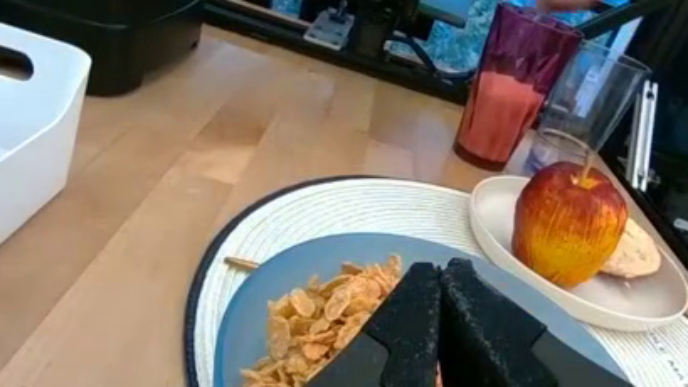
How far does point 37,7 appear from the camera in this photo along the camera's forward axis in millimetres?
448

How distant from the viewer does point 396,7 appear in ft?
2.274

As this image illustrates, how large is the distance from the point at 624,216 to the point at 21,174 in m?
0.376

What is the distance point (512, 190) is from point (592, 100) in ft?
0.454

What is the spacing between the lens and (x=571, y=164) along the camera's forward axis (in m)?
0.395

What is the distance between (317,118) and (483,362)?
0.516 m

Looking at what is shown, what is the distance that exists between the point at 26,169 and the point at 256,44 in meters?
0.466

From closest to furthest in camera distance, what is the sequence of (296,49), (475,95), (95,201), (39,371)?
(39,371) < (95,201) < (475,95) < (296,49)

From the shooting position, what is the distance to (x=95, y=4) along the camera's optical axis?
44.6 cm

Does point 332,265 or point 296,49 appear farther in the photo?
point 296,49

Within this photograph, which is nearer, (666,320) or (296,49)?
(666,320)

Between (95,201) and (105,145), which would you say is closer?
(95,201)

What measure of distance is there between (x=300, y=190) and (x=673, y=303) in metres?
0.309

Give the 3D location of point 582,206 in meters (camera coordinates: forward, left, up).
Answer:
(0.364, -0.165, -0.009)

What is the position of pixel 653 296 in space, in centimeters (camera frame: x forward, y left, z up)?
(42.6, -25.3, -8.4)

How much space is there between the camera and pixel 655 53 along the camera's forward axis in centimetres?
70.9

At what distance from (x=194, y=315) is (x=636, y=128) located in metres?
0.648

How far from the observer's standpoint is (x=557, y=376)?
0.061 meters

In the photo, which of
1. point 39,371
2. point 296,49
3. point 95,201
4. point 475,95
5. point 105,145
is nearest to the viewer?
point 39,371

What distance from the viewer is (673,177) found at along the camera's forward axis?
787 mm

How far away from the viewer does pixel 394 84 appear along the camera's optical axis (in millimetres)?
749

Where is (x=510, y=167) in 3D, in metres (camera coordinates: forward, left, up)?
(0.614, -0.192, 0.030)

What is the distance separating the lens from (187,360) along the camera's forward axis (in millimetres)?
275
